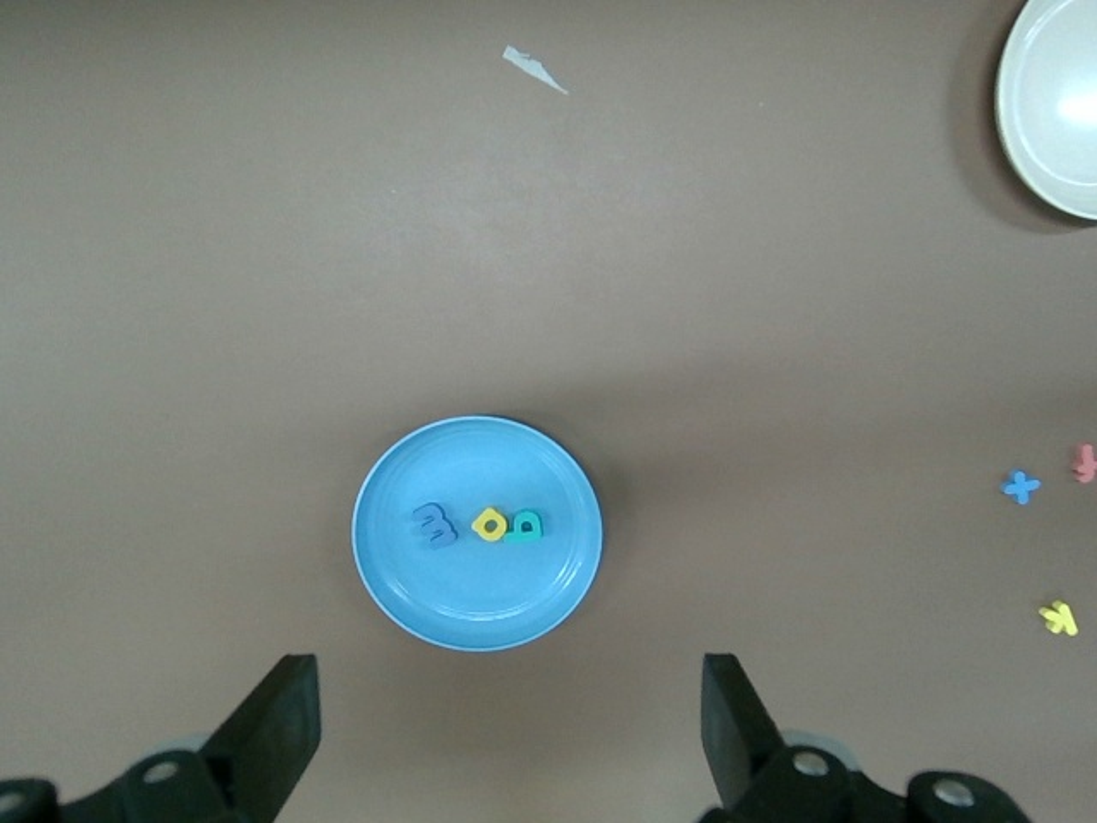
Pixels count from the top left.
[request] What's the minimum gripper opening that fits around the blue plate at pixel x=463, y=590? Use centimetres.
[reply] Side to side, the width of the blue plate at pixel x=463, y=590 is about 19.8 cm.
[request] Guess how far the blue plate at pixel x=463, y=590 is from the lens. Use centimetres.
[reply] From the lens, the blue plate at pixel x=463, y=590 is about 55.4 cm away.
